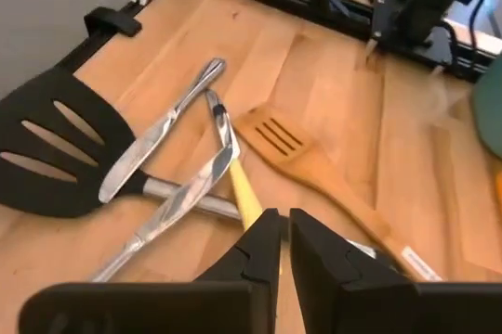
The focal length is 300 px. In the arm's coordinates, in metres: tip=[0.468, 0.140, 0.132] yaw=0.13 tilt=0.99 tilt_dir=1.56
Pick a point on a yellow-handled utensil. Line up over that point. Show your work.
Yellow-handled utensil: pixel (246, 197)
Spot straight below the gripper: (234, 302)
Offset right in the picture ≈ 0.003 m
Offset up in the picture ≈ 0.078 m
Picture right, in the arm's axes = (cos(yaw), sin(yaw)) = (cos(0.13), sin(0.13)) = (0.992, 0.130)
Picture up, in the arm's axes = (-sin(yaw), cos(yaw)) = (-0.130, 0.992)
Move = offset right × picture right + offset up × picture up = 0.003 × (0.992, 0.130) + 0.078 × (-0.130, 0.992) = (-0.007, 0.078) m
Target = tip + move = (0.468, 0.140) + (-0.007, 0.078) = (0.461, 0.218) m
Distance to move = √((-0.007)² + 0.078²) = 0.078 m
Lined up before moving (within 0.02 m)? 0.078 ≥ 0.02, so no
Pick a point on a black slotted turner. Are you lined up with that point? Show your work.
Black slotted turner: pixel (44, 139)
Spot straight below the gripper: (234, 302)
Offset right in the picture ≈ -0.167 m
Offset up in the picture ≈ 0.114 m
Picture right, in the arm's axes = (cos(yaw), sin(yaw)) = (cos(0.13), sin(0.13)) = (0.992, 0.130)
Picture up, in the arm's axes = (-sin(yaw), cos(yaw)) = (-0.130, 0.992)
Move = offset right × picture right + offset up × picture up = -0.167 × (0.992, 0.130) + 0.114 × (-0.130, 0.992) = (-0.180, 0.091) m
Target = tip + move = (0.468, 0.140) + (-0.180, 0.091) = (0.288, 0.231) m
Distance to move = √((-0.180)² + 0.091²) = 0.202 m
Lined up (within 0.02 m)? 0.202 ≥ 0.02, so no
